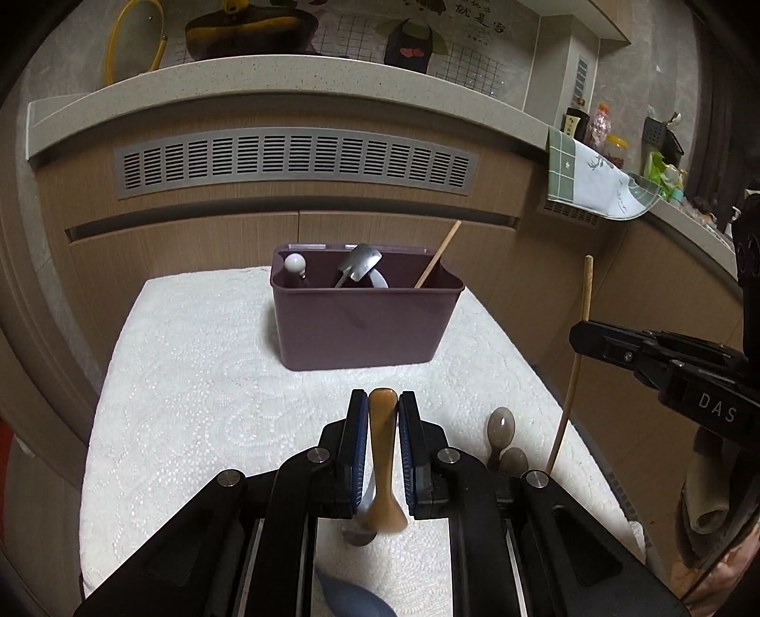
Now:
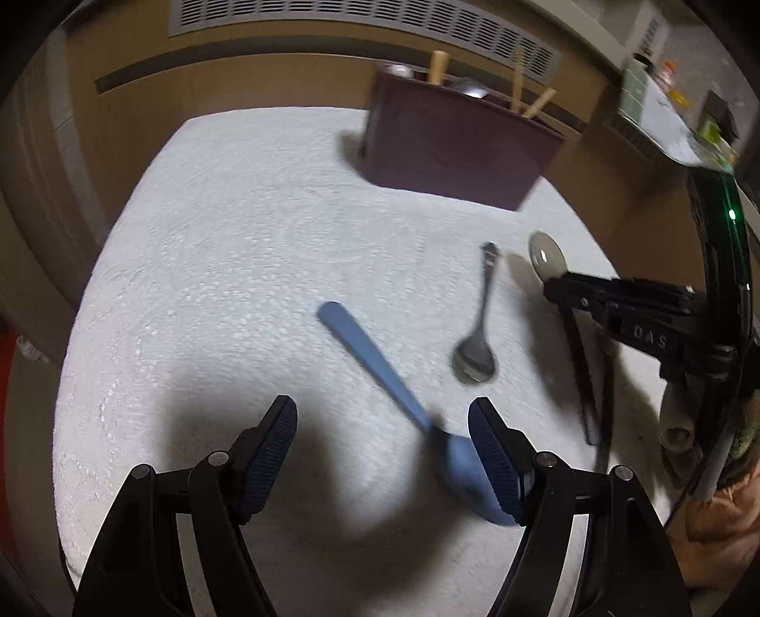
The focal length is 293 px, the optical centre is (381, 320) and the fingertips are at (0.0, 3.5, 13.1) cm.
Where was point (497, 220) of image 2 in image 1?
[403, 382]
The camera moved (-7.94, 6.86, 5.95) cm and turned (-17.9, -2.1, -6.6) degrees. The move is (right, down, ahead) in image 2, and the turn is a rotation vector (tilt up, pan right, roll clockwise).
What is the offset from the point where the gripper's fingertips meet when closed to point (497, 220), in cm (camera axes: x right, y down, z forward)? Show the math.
In image 1: (403, 382)
Lens distortion: too large to triangulate
Estimated depth ≈ 25.7 cm
Right of the camera ≈ 11.3 cm
Down from the camera ≈ -9.7 cm
Offset = (right, down, depth) − fingertips = (11.3, -9.7, 25.7) − (0.0, 3.5, 13.1) = (11.3, -13.2, 12.6) cm
Between the fingers? no
